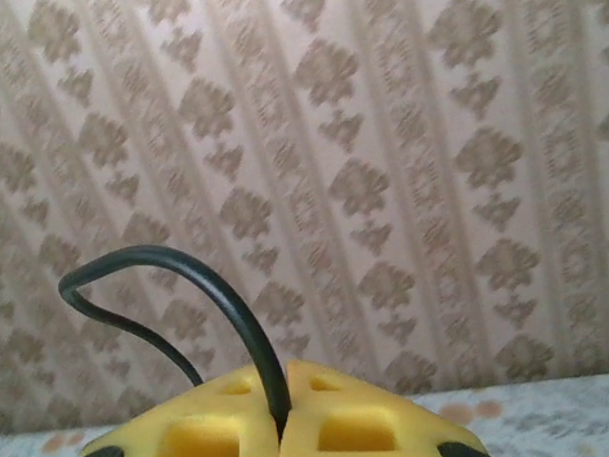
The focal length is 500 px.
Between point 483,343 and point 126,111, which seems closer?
point 126,111

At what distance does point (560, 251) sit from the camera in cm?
58.4

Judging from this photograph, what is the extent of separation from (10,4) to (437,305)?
0.613 m

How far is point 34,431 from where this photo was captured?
2.797ft

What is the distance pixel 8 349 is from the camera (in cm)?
77.5

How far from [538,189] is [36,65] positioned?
586 millimetres

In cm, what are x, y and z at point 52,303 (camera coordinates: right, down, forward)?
(-37.0, 11.0, 72.0)

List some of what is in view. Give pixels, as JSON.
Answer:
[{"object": "black cable", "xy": [205, 276]}]

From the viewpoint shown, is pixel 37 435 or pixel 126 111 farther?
pixel 37 435

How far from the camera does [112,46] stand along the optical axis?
0.540 m

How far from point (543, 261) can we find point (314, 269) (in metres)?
0.265

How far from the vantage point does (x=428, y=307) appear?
63.8 cm

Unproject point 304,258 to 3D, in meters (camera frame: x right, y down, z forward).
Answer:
(-0.001, 0.036, 0.630)

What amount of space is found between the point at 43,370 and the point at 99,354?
0.117 m

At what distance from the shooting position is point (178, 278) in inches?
26.37

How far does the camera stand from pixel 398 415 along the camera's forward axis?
2.86 inches

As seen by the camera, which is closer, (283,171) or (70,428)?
(283,171)

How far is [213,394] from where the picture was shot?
78 mm
